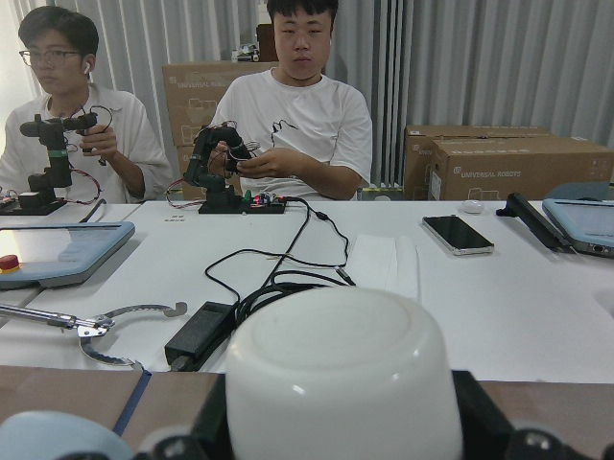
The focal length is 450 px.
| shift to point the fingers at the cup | Left 0.4 centimeters, then up 2.6 centimeters. |
